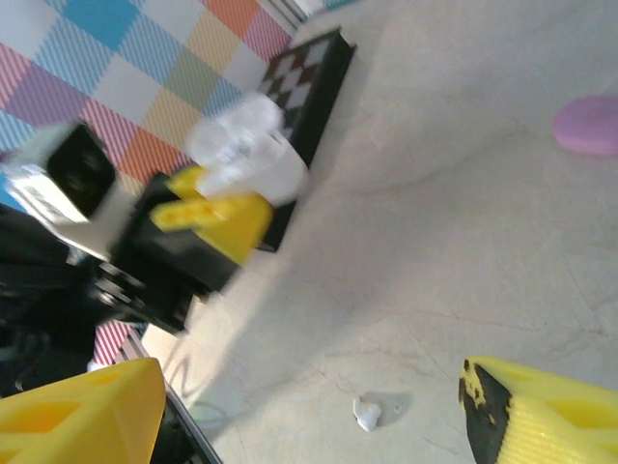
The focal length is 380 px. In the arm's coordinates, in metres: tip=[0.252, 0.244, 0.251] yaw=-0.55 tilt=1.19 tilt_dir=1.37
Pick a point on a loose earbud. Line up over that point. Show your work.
Loose earbud: at (367, 415)
Spot straight below the gripper: (552, 447)
Offset right in the image ≈ -0.133 m
Offset up in the image ≈ 0.033 m
Image right, in the arm's axes = (cos(yaw), sin(yaw)) = (cos(-0.55), sin(-0.55)) = (0.853, -0.523)
Image up, in the arm's axes = (-sin(yaw), cos(yaw)) = (0.523, 0.853)
Move = offset right · image right + offset up · image up = -0.133 · (0.853, -0.523) + 0.033 · (0.523, 0.853) = (-0.096, 0.098) m
Target = tip + move = (0.252, 0.244) + (-0.096, 0.098) = (0.156, 0.342) m
Distance to move = √((-0.096)² + 0.098²) = 0.137 m
Lined up before the move (within 0.02 m)? 0.137 ≥ 0.02, so no
